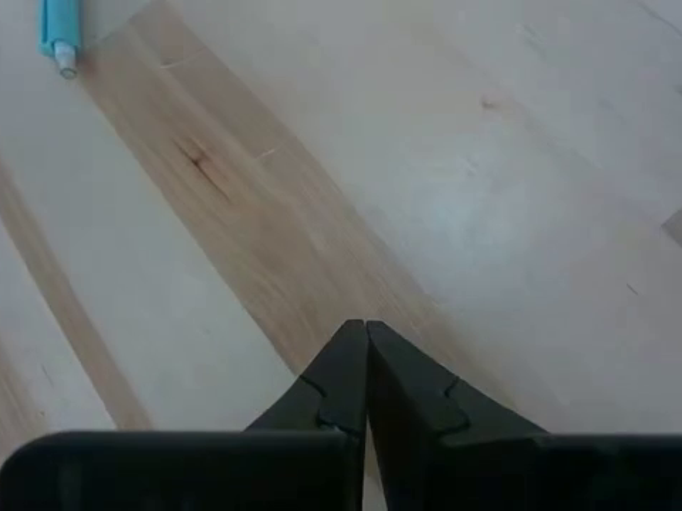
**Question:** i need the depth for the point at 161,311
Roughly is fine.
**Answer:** Close to 12cm.

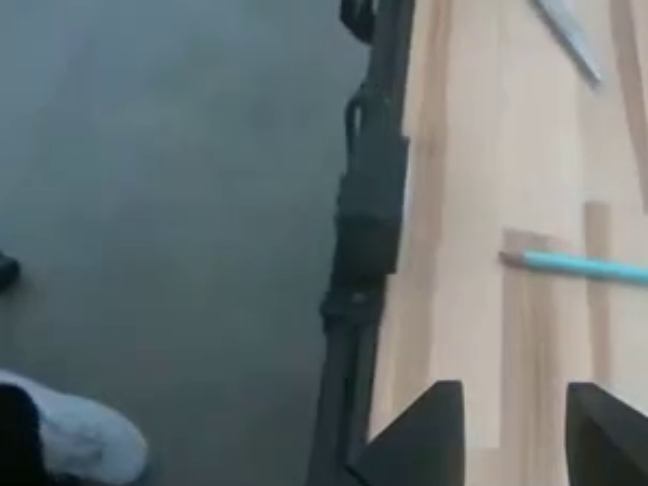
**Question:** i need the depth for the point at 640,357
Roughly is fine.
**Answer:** Close to 31cm.

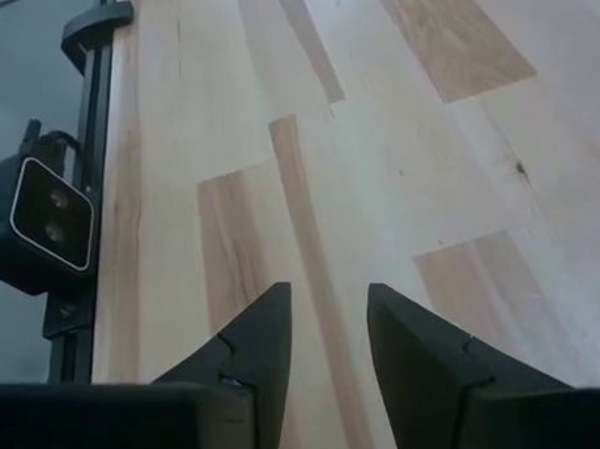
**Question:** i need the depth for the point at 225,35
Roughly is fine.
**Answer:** Close to 29cm.

